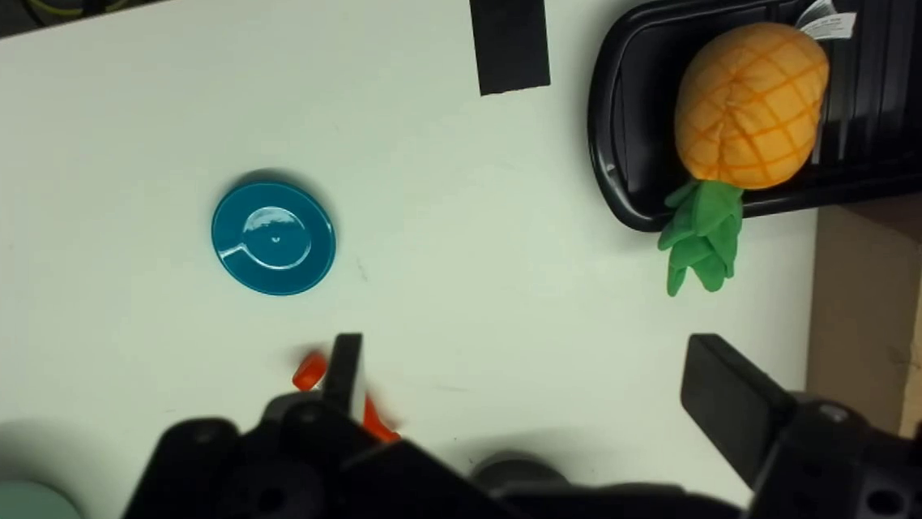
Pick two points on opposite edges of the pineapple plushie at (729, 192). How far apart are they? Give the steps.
True span ≈ 17.2 cm
Endpoints: (709, 290), (766, 23)
Span in pixels = √((766 − 709)² + (290 − 23)²) = 273 px
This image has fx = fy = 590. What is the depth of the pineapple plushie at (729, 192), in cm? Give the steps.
Depth = focal length × true span / span in pixels = 590 × 17.2 / 273 = 37.2 cm
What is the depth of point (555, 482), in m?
0.516
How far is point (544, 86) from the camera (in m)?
0.426
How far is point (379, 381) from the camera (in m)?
0.525
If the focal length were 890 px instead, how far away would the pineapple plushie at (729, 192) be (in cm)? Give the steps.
Depth = focal length × true span / span in pixels = 890 × 17.2 / 273 = 56.1 cm
